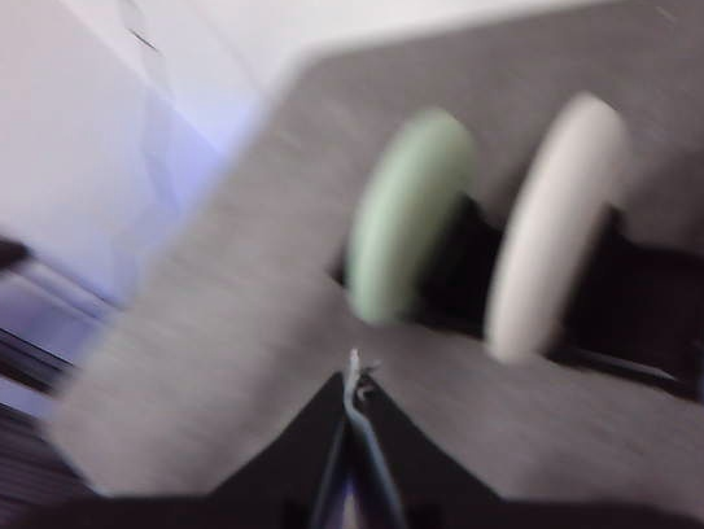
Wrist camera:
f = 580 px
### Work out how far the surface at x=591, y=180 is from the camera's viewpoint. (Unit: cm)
37.7 cm

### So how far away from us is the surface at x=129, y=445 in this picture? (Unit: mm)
720 mm

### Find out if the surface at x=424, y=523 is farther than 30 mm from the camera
yep

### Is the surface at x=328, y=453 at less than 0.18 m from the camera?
yep

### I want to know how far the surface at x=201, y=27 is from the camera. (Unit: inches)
44.9 in

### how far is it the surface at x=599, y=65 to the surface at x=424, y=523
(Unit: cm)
68.1 cm

